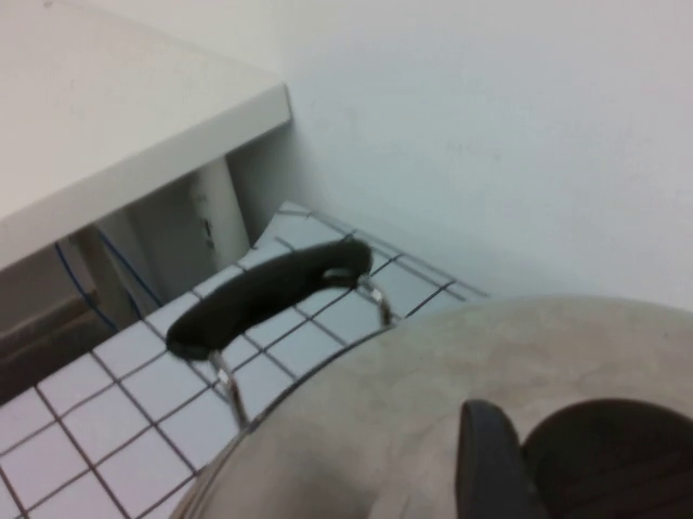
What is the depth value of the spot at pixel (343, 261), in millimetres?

The camera is 256 mm from the spot at pixel (343, 261).

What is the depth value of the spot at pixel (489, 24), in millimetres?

The camera is 350 mm from the spot at pixel (489, 24).

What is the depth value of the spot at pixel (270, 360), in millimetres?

The camera is 399 mm from the spot at pixel (270, 360).

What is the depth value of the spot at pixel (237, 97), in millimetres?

The camera is 513 mm from the spot at pixel (237, 97).

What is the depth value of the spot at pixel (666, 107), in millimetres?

The camera is 299 mm from the spot at pixel (666, 107).

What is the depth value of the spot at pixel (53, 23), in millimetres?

The camera is 713 mm from the spot at pixel (53, 23).

